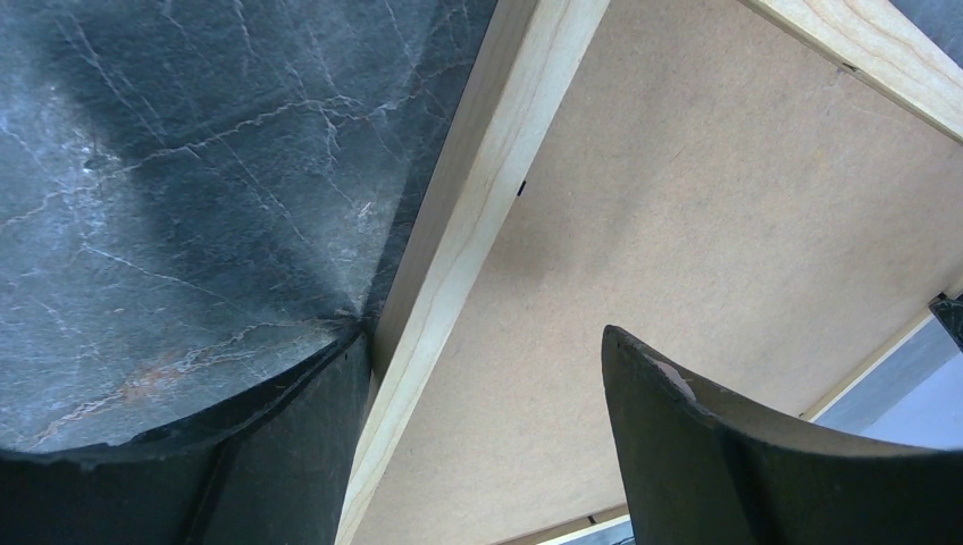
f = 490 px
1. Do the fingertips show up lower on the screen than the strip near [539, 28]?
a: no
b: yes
b
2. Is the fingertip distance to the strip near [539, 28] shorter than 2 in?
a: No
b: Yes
a
